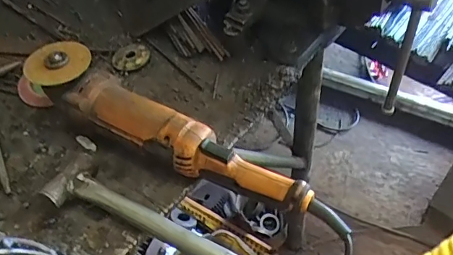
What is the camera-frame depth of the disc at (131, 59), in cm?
69.5
